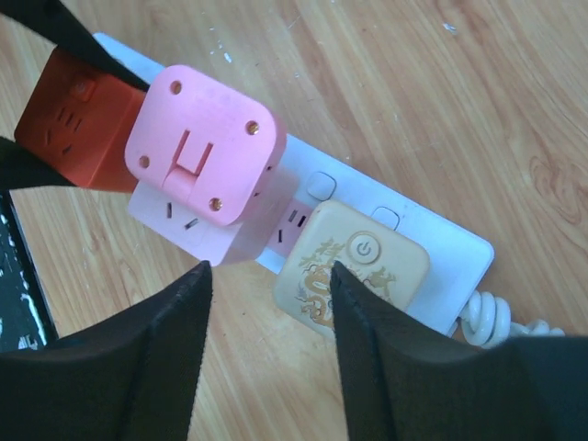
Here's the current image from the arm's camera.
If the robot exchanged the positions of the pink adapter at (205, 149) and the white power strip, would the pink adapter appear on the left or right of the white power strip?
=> right
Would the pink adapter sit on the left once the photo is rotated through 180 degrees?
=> no
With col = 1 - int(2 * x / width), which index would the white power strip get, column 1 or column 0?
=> column 0
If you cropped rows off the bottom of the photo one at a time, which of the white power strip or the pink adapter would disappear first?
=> the white power strip
